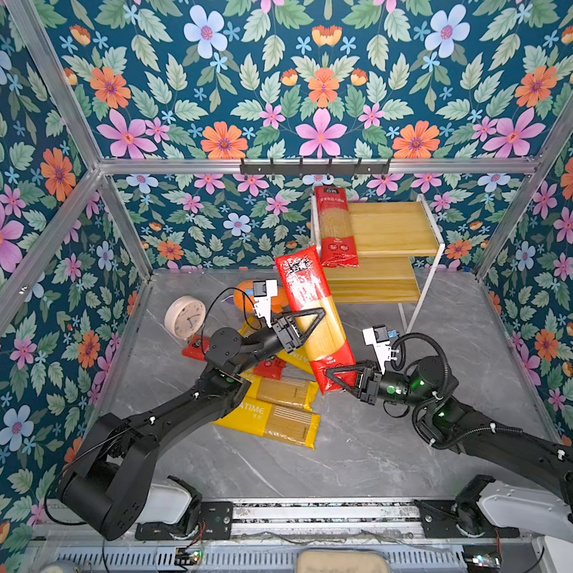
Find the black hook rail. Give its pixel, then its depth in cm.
(271, 170), 93.3 cm
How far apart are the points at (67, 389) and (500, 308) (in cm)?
130.1
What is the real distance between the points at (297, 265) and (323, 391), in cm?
25.7
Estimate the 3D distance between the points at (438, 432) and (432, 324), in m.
0.533
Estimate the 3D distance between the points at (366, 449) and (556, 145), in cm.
90.6
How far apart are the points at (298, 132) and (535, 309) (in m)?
0.825
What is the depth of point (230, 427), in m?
0.892
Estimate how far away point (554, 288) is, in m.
0.924
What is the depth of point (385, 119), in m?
0.865
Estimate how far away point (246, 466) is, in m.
0.838
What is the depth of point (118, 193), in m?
1.030
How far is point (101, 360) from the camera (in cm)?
102.0
